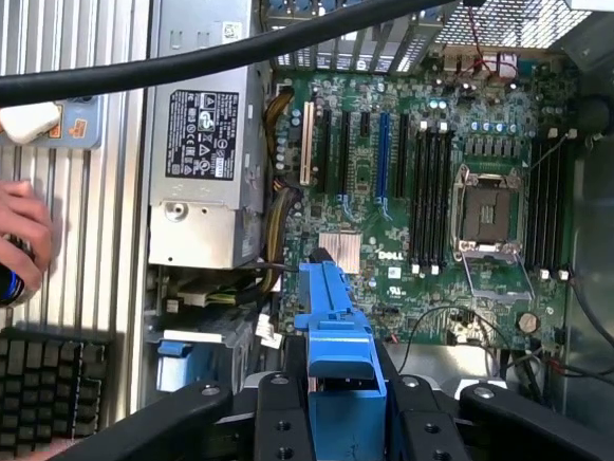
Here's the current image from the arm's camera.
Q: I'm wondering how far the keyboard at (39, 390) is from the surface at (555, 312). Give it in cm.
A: ~56.6 centimeters.
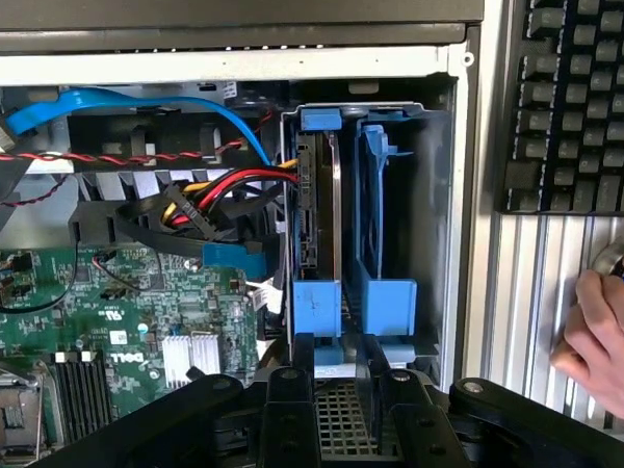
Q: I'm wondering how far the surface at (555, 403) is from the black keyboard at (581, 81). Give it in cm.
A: ~28.1 centimeters.
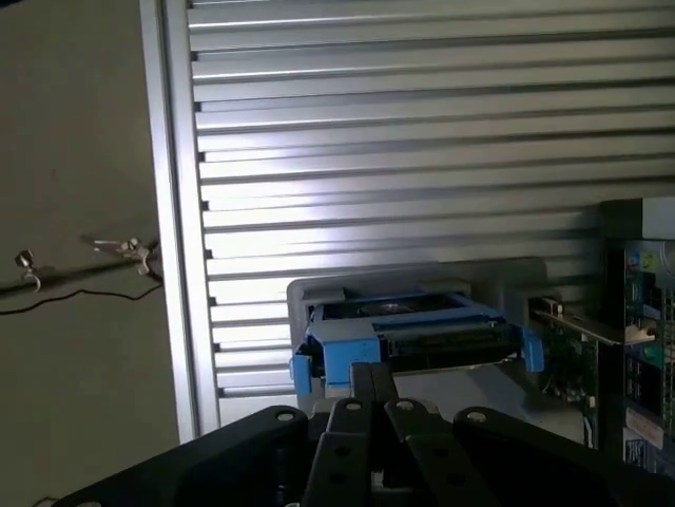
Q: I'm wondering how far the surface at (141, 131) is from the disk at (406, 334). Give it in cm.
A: ~120.8 centimeters.
